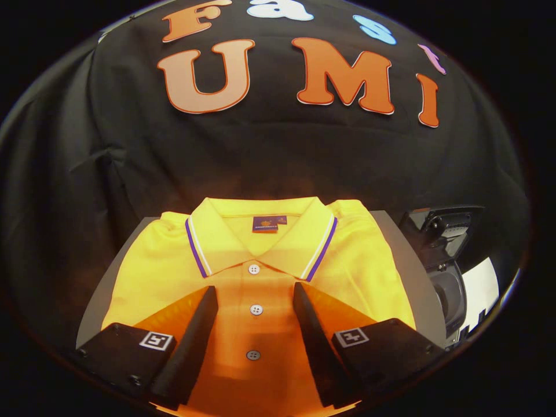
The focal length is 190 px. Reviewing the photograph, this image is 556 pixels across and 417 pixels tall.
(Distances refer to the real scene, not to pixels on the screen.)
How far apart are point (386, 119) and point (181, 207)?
92.5 cm

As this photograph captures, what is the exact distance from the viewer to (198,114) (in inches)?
19.79

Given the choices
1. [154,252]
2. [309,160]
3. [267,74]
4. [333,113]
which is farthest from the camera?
[309,160]

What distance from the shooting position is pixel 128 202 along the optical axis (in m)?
0.65

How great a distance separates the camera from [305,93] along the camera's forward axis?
47.2cm

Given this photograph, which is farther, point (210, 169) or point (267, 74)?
point (210, 169)

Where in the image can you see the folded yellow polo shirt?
[250,260]

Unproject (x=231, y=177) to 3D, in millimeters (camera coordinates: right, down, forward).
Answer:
(-165, -130, 655)

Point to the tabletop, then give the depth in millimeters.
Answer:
(401, 244), 219 millimeters

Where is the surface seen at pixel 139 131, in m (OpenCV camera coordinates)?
(-0.516, -0.351, 0.507)

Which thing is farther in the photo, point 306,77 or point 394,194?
point 394,194

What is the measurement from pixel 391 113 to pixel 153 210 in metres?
1.10

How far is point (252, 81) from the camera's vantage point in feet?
1.45

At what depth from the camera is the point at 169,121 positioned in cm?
50.5

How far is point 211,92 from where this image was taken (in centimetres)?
45.6

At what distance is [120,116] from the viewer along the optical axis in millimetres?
438

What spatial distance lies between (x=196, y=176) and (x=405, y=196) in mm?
895

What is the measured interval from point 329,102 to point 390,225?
47.8 cm

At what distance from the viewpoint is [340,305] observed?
0.11 m
